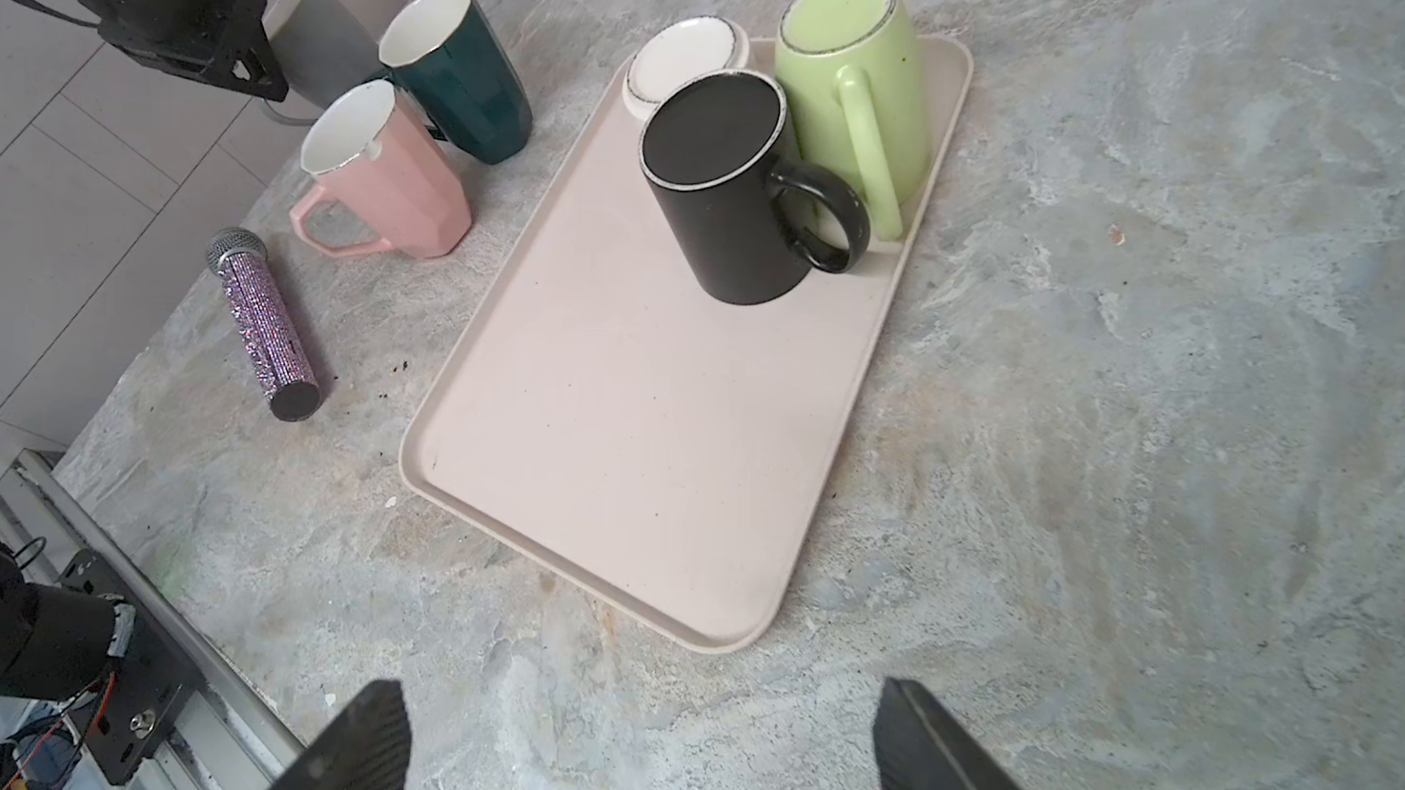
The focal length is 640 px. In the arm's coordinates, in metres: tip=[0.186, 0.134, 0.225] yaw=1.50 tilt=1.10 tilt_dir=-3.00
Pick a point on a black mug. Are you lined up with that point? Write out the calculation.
Black mug: pixel (716, 150)
Going straight down, the gripper lands at: (831, 774)
Offset right in the picture ≈ 0.000 m
Offset up in the picture ≈ 0.247 m
Picture right, in the arm's axes = (cos(yaw), sin(yaw)) = (cos(1.50), sin(1.50)) = (0.071, 0.997)
Picture up, in the arm's axes = (-sin(yaw), cos(yaw)) = (-0.997, 0.071)
Move = offset right × picture right + offset up × picture up = 0.000 × (0.071, 0.997) + 0.247 × (-0.997, 0.071) = (-0.246, 0.018) m
Target = tip + move = (0.186, 0.134) + (-0.246, 0.018) = (-0.060, 0.152) m
Length of the move = √((-0.246)² + 0.018²) = 0.247 m
Lined up (within 0.02 m)? 0.247 ≥ 0.02, so no
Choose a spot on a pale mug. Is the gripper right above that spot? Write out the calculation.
Pale mug: pixel (374, 161)
Going straight down, the gripper lands at: (831, 774)
Offset right in the picture ≈ -0.235 m
Offset up in the picture ≈ 0.337 m
Picture right, in the arm's axes = (cos(yaw), sin(yaw)) = (cos(1.50), sin(1.50)) = (0.071, 0.997)
Picture up, in the arm's axes = (-sin(yaw), cos(yaw)) = (-0.997, 0.071)
Move = offset right × picture right + offset up × picture up = -0.235 × (0.071, 0.997) + 0.337 × (-0.997, 0.071) = (-0.353, -0.210) m
Target = tip + move = (0.186, 0.134) + (-0.353, -0.210) = (-0.167, -0.076) m
Length of the move = √((-0.353)² + (-0.210)²) = 0.411 m
Lined up (within 0.02 m)? 0.411 ≥ 0.02, so no
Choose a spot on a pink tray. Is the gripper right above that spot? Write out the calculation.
Pink tray: pixel (627, 423)
Going straight down, the gripper lands at: (831, 774)
Offset right in the picture ≈ -0.089 m
Offset up in the picture ≈ 0.168 m
Picture right, in the arm's axes = (cos(yaw), sin(yaw)) = (cos(1.50), sin(1.50)) = (0.071, 0.997)
Picture up, in the arm's axes = (-sin(yaw), cos(yaw)) = (-0.997, 0.071)
Move = offset right × picture right + offset up × picture up = -0.089 × (0.071, 0.997) + 0.168 × (-0.997, 0.071) = (-0.174, -0.077) m
Target = tip + move = (0.186, 0.134) + (-0.174, -0.077) = (0.012, 0.057) m
Length of the move = √((-0.174)² + (-0.077)²) = 0.190 m
Lined up (within 0.02 m)? 0.190 ≥ 0.02, so no
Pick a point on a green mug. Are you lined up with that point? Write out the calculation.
Green mug: pixel (850, 62)
Going straight down, the gripper lands at: (831, 774)
Offset right in the picture ≈ 0.070 m
Offset up in the picture ≈ 0.270 m
Picture right, in the arm's axes = (cos(yaw), sin(yaw)) = (cos(1.50), sin(1.50)) = (0.071, 0.997)
Picture up, in the arm's axes = (-sin(yaw), cos(yaw)) = (-0.997, 0.071)
Move = offset right × picture right + offset up × picture up = 0.070 × (0.071, 0.997) + 0.270 × (-0.997, 0.071) = (-0.264, 0.089) m
Target = tip + move = (0.186, 0.134) + (-0.264, 0.089) = (-0.078, 0.223) m
Length of the move = √((-0.264)² + 0.089²) = 0.279 m
Lined up (within 0.02 m)? 0.279 ≥ 0.02, so no
